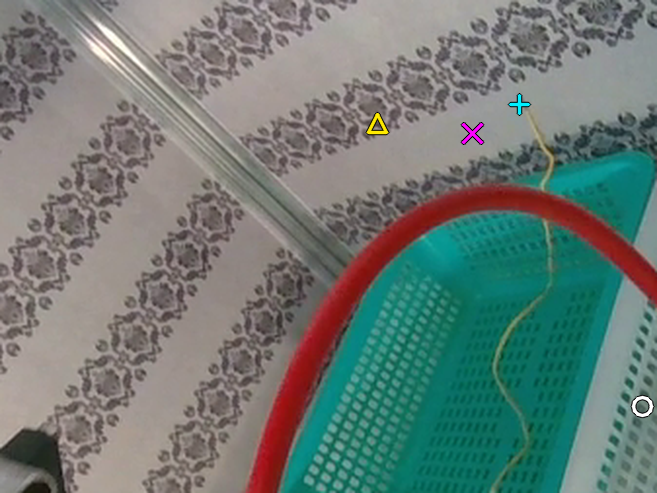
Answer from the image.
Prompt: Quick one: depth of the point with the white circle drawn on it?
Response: approximately 50.8 cm

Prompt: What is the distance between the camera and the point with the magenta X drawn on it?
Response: approximately 76.8 cm

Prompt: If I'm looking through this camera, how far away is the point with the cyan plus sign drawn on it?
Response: approximately 71.8 cm

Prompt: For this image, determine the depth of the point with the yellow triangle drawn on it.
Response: approximately 81.0 cm

